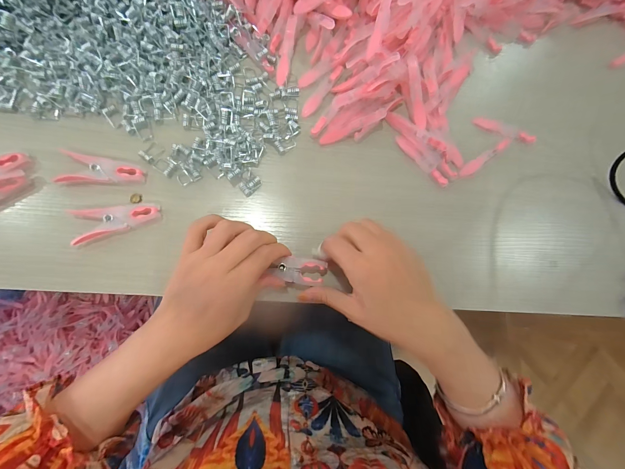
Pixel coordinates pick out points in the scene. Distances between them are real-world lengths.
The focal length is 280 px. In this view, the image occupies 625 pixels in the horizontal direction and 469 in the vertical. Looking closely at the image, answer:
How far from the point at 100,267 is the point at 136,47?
231 millimetres

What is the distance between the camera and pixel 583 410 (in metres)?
1.003

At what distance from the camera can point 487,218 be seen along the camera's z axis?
0.320 meters

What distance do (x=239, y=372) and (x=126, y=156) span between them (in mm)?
320

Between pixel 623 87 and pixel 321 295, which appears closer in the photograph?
pixel 321 295

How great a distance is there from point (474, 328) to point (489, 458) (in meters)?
0.895

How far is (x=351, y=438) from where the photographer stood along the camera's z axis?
281mm

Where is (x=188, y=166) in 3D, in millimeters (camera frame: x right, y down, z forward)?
(-128, -70, 293)

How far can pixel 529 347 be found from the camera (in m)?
1.018

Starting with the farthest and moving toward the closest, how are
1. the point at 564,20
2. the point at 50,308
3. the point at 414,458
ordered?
the point at 50,308 → the point at 564,20 → the point at 414,458

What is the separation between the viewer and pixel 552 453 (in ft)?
0.767

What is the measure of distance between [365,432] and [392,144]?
1.033 feet

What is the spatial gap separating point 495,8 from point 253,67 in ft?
1.072

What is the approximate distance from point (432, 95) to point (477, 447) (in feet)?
1.174

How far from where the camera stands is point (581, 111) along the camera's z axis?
390 mm

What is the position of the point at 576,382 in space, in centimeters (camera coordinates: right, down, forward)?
(95.5, 53.4, 102.2)

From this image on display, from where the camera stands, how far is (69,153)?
0.277 metres

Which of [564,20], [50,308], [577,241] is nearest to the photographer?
[577,241]

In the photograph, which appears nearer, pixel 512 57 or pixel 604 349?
pixel 512 57

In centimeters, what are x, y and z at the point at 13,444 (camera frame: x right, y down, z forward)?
(-23.0, 16.1, 21.7)

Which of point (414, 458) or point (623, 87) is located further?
point (623, 87)

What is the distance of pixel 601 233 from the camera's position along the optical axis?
1.115 feet

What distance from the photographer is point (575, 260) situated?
330mm
